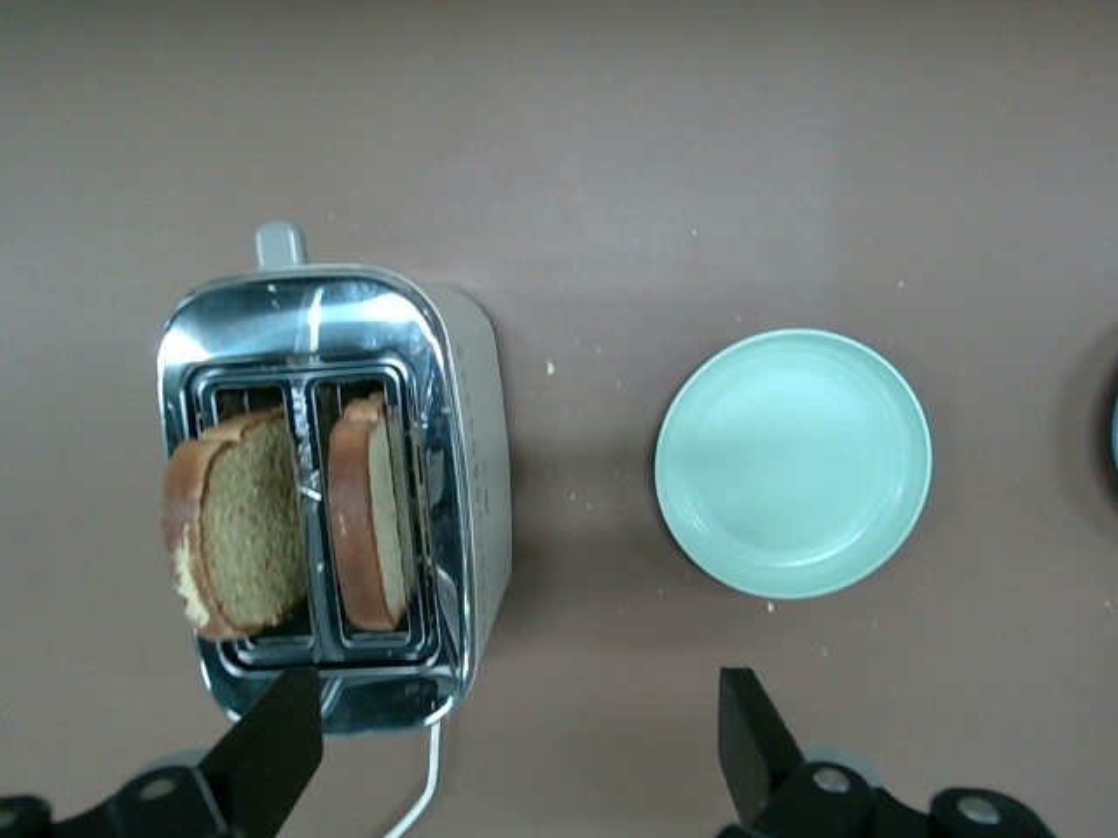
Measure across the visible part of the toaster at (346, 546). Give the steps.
Actual size ≈ 24.7 cm
Edges: (316, 263), (366, 732)
Size in pixels = √((366 − 316)² + (732 − 263)²) = 472 px
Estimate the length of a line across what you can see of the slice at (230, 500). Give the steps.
Actual size ≈ 10.3 cm
Edges: (222, 423), (244, 635)
Size in pixels = √((244 − 222)² + (635 − 423)²) = 213 px
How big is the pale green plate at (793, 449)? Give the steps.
Actual size ≈ 19.8 cm
Edges: (655, 464), (930, 464)
Size in pixels = 930 − 655 = 275 px
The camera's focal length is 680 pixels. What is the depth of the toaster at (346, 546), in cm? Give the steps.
Depth = focal length × actual size ÷ size in pixels = 680 × 24.7 ÷ 472 = 35.6 cm
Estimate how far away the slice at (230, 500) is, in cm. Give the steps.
Depth = focal length × actual size ÷ size in pixels = 680 × 10.3 ÷ 213 = 32.9 cm
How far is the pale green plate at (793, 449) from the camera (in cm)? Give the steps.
Depth = focal length × actual size ÷ size in pixels = 680 × 19.8 ÷ 275 = 49.0 cm
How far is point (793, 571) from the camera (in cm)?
51.2
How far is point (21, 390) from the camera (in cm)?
53.0
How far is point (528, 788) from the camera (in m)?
0.560
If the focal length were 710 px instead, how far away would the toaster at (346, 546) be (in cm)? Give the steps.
Depth = focal length × actual size ÷ size in pixels = 710 × 24.7 ÷ 472 = 37.2 cm
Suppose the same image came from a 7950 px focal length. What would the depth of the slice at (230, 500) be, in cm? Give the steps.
Depth = focal length × actual size ÷ size in pixels = 7950 × 10.3 ÷ 213 = 384.4 cm
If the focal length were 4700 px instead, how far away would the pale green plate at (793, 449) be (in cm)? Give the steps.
Depth = focal length × actual size ÷ size in pixels = 4700 × 19.8 ÷ 275 = 338.4 cm
